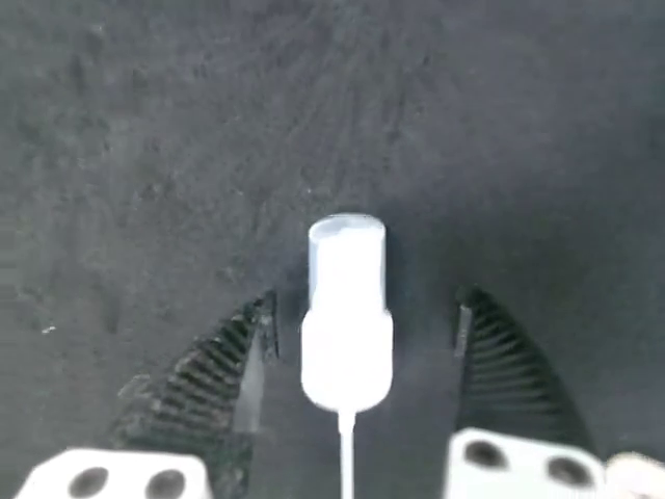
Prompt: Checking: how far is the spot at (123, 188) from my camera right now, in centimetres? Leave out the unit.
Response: 11.4

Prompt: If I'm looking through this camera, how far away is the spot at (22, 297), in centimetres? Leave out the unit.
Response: 13.0

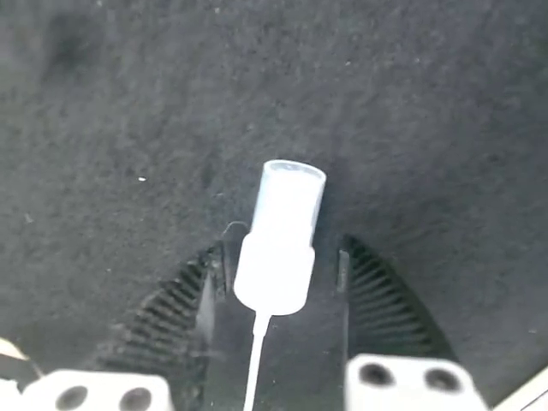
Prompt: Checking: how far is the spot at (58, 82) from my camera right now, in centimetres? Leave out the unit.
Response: 10.7

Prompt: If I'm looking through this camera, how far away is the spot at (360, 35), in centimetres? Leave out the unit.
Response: 10.3

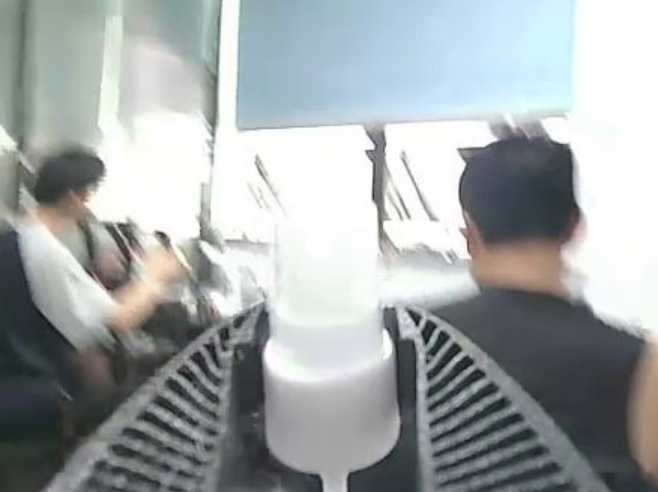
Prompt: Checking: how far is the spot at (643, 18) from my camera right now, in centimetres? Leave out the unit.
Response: 189.2

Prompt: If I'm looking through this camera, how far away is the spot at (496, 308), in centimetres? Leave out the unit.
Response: 78.8

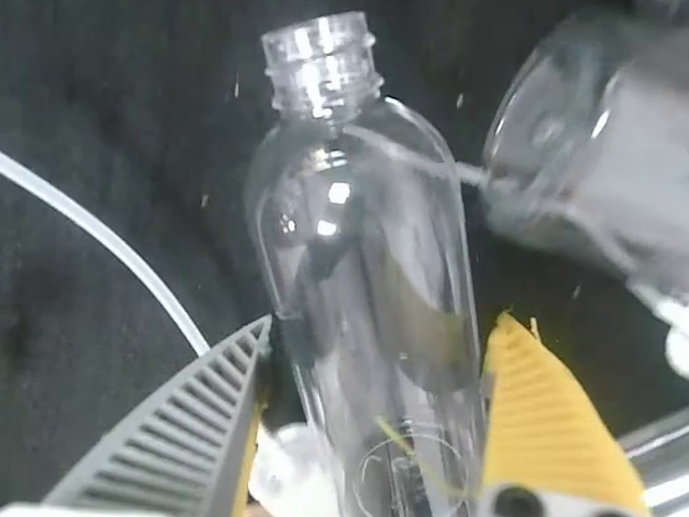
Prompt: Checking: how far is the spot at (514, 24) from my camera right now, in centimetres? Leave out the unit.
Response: 12.4

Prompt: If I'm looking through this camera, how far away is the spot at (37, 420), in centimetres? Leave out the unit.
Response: 16.3

